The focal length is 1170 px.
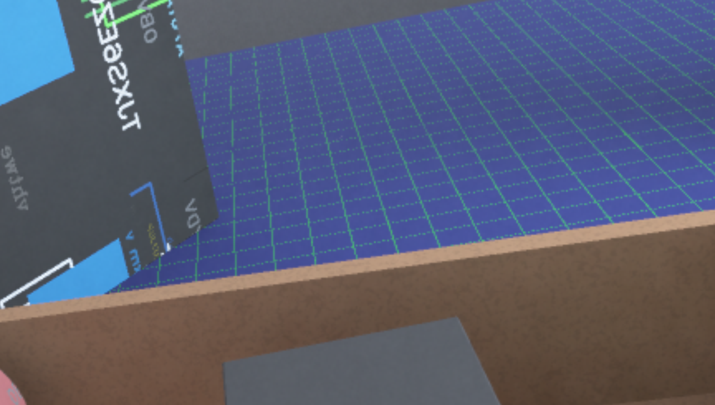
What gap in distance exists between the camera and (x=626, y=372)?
46.4cm

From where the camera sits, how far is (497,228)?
0.643m

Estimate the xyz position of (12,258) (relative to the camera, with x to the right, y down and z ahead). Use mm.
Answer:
(-176, 28, 584)

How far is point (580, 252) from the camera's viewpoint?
444mm

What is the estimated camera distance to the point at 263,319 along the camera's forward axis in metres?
0.454

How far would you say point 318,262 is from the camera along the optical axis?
2.096 ft

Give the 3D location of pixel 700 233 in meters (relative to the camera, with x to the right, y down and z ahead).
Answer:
(0.124, 0.012, 0.441)

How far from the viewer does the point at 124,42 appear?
2.096 feet

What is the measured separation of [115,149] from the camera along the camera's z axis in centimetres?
63.9

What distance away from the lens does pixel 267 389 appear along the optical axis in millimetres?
375

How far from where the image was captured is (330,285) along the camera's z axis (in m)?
0.449
